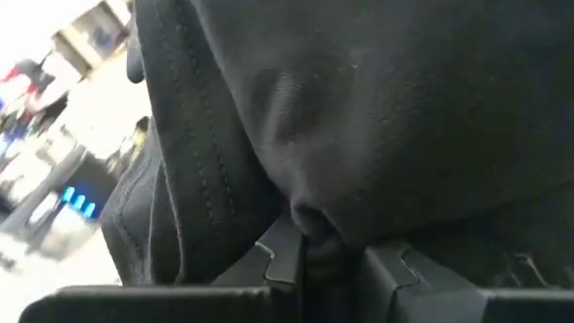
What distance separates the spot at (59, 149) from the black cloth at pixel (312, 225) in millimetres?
3858 mm
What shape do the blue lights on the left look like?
They look like small, rounded spots.
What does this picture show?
It shows a close-up of dark stitched fabric bunched between the black jaws of a gripper, with a bright, blurred room behind it.
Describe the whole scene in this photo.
A dark, folded piece of fabric with stitched seams fills most of the view, with the black jaws of a gripper at the bottom edge. On the left is a bright, blurry background with cluttered items and a dark object showing a few blue lights. The fabric bunches up between the two jaws.
